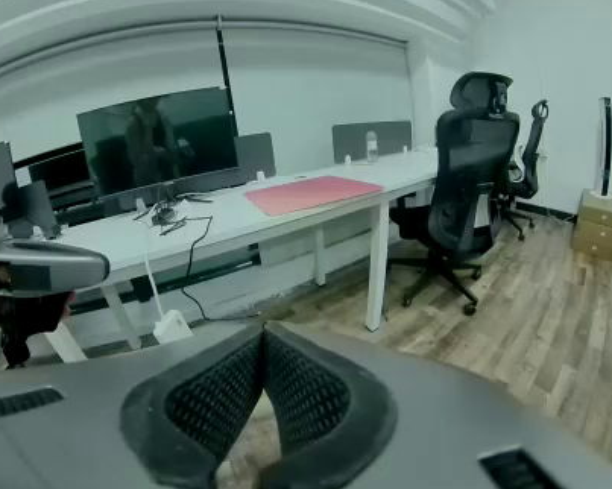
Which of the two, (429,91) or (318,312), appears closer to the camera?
(318,312)

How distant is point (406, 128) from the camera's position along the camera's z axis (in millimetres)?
1602

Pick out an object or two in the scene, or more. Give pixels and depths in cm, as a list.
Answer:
- mat (313, 195): 80.4 cm
- monitor (158, 143): 72.6 cm

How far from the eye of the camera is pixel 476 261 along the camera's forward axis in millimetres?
1539

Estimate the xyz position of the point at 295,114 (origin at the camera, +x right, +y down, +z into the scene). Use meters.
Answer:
(-0.053, -0.881, 1.412)

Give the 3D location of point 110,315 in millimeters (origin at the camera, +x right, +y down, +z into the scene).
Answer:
(-1277, 527, 1202)

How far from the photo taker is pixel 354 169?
120.9cm

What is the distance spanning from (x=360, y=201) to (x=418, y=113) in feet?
6.01

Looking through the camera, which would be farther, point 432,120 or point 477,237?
point 432,120

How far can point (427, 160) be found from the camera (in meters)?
1.30

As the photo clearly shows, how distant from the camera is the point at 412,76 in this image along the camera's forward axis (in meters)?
1.80

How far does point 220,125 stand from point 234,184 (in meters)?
0.34

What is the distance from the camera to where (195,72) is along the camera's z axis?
39.59 inches

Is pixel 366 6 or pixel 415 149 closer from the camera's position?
pixel 366 6

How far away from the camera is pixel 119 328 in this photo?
1129 millimetres

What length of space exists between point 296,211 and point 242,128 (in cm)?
94.1

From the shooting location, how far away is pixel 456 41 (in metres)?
1.80

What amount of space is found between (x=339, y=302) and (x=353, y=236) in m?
0.74
